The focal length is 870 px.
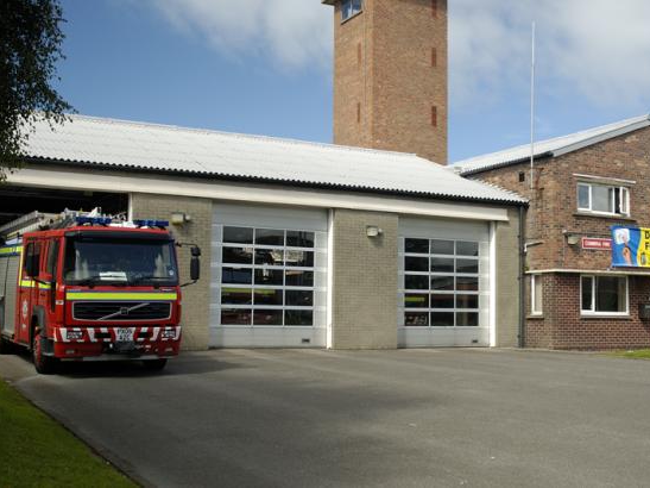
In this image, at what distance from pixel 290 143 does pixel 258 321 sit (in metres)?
8.39

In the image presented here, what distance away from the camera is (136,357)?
14.9 metres

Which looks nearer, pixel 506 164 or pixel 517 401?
pixel 517 401

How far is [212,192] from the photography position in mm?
21862

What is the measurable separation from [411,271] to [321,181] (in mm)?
4081

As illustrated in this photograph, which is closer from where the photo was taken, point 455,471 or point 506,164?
point 455,471

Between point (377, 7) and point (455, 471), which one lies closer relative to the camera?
point (455, 471)

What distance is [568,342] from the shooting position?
26043mm

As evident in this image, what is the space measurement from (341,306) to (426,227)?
3869 mm

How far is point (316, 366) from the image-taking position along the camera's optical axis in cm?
1800

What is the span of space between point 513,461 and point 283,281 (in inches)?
609

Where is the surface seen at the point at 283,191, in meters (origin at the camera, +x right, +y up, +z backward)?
(-1.09, 1.39, -22.86)

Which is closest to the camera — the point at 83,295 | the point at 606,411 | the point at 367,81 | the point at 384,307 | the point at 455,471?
the point at 455,471

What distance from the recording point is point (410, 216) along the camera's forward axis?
25109 mm

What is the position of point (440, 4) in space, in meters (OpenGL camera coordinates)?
(5.71, 11.86, -42.78)

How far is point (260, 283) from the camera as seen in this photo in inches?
895

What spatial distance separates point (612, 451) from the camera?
831cm

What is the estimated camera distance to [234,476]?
7450 mm

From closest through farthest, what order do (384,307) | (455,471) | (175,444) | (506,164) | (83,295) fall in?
(455,471) → (175,444) → (83,295) → (384,307) → (506,164)

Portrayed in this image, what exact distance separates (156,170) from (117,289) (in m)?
6.93

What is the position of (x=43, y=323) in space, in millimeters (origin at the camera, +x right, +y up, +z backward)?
(-4844, -1360, -15139)

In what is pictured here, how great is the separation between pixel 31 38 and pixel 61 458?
4780 millimetres

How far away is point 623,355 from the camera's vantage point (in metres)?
22.8
